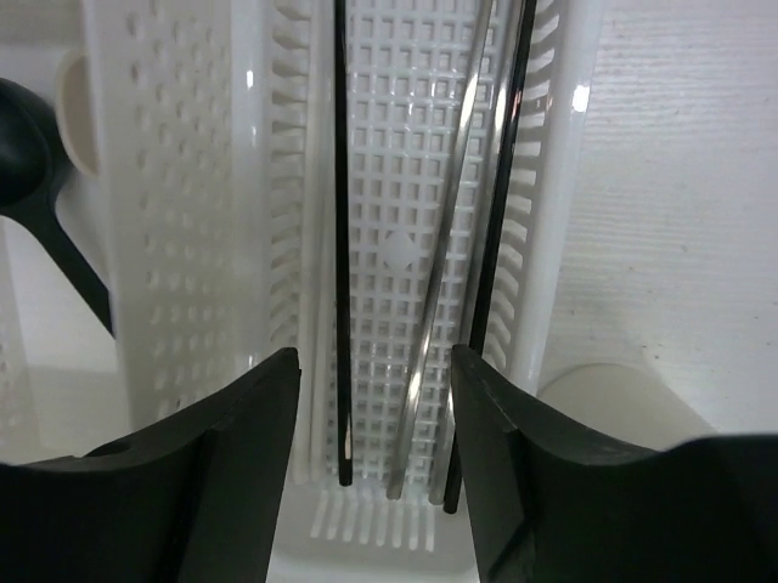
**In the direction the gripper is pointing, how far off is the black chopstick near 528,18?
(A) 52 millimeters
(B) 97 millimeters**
(B) 97 millimeters

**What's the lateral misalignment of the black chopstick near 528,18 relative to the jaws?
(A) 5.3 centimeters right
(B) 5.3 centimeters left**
(A) 5.3 centimeters right

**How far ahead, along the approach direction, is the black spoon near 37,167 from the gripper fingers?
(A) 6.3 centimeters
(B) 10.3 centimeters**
(A) 6.3 centimeters

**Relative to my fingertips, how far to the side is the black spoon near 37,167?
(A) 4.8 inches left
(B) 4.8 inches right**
(A) 4.8 inches left

